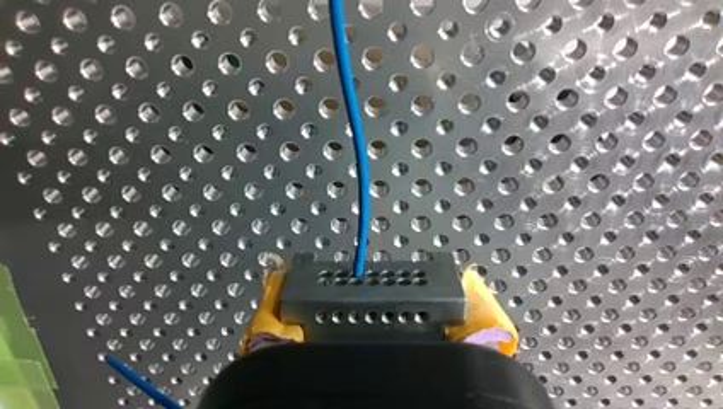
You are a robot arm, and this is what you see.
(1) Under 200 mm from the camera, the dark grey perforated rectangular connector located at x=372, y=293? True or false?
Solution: true
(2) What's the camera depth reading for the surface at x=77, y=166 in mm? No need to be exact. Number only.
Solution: 243
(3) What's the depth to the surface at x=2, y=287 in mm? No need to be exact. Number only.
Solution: 285
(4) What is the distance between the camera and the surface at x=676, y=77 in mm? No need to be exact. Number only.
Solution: 211
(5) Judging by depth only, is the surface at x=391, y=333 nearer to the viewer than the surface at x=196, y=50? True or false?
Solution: true
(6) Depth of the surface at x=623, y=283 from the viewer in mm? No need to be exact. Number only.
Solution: 269
